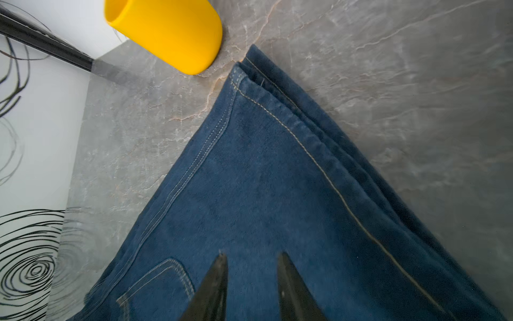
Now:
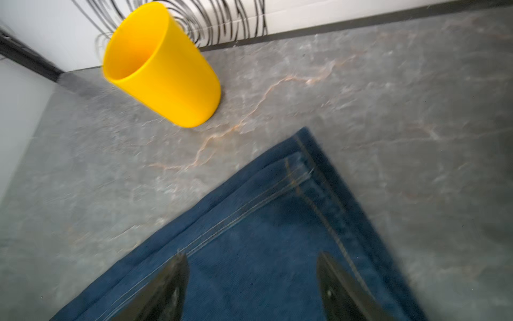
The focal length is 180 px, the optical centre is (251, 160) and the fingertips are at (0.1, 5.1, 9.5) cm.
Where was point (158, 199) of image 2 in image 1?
[179, 148]
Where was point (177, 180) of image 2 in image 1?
[192, 128]
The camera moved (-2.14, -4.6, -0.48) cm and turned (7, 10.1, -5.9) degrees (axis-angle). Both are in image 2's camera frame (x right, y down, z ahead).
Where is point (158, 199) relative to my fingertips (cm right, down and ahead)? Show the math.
In image 1: (179, 148)
Lens distortion: small, but non-square pixels can throw off triangulation
Depth ≈ 23.4 cm
Right of the camera ≈ -12.1 cm
Down from the camera ≈ 4.7 cm
From the fingertips = (right, down, depth) - fingertips = (-12.1, 4.7, 23.4) - (0.1, 5.1, 9.5) = (-12.2, -0.4, 13.9) cm
Is that point where the fingertips would close? no
